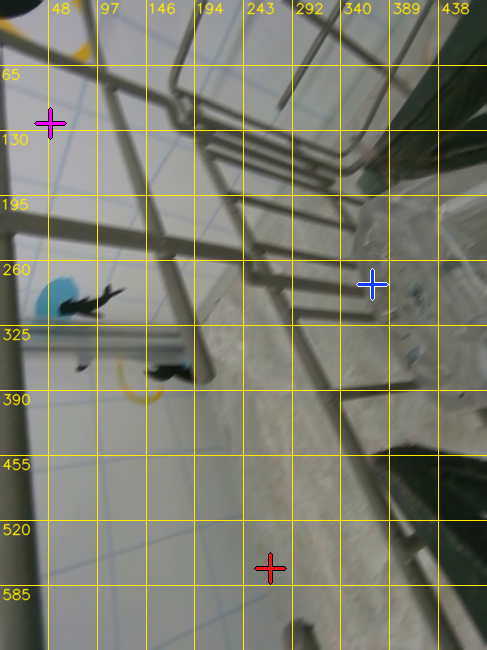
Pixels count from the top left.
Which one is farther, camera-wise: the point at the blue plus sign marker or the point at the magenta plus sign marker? the point at the magenta plus sign marker
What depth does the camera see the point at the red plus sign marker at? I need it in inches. about 14.7 inches
